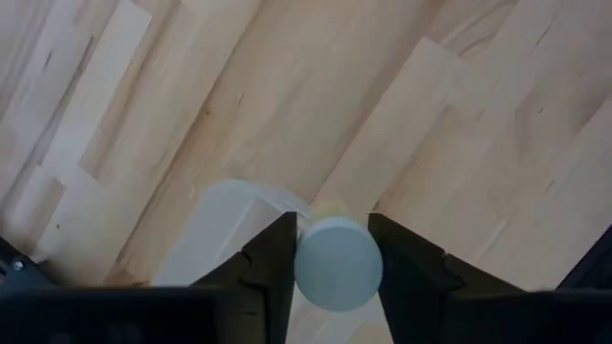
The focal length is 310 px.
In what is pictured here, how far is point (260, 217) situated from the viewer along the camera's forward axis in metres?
0.291

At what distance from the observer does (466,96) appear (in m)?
0.251

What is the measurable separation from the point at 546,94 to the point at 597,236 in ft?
0.385

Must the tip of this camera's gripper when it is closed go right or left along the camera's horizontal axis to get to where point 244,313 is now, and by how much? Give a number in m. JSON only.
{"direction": "left", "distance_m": 0.020}

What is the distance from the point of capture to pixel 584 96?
23.4 cm

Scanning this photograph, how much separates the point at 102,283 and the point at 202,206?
0.484ft

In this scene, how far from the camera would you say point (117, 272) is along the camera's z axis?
32.5 cm

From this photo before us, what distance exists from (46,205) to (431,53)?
1.388ft

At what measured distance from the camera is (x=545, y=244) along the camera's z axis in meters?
0.246

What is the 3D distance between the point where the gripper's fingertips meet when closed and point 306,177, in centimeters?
17.2

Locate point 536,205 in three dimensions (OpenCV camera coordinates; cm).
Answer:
(18.3, 2.5, 24.5)

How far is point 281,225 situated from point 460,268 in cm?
4.9

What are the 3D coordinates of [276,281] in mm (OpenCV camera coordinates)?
(-7, 23, 68)

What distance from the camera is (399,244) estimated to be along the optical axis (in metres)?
0.079

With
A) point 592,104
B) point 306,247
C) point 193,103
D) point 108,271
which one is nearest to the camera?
point 306,247

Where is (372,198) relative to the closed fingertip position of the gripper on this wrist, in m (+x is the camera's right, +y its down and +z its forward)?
(0.046, 0.001, 0.161)

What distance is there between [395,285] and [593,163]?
25.4 cm

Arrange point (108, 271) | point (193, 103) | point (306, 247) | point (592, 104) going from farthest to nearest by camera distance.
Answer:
point (108, 271) → point (193, 103) → point (592, 104) → point (306, 247)

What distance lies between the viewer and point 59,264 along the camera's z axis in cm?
33.9

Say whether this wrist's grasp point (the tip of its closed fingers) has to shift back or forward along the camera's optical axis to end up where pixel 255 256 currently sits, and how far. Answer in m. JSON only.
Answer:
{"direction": "back", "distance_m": 0.039}

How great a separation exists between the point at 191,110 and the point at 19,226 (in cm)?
25.1

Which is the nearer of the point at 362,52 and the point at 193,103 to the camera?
the point at 362,52

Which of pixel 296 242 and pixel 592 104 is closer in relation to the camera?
pixel 296 242

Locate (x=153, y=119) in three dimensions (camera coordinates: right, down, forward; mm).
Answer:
(-155, -55, 308)

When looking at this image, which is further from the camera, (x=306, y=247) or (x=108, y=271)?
(x=108, y=271)

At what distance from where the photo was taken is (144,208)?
31.5 centimetres

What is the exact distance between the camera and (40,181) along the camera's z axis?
0.339 meters
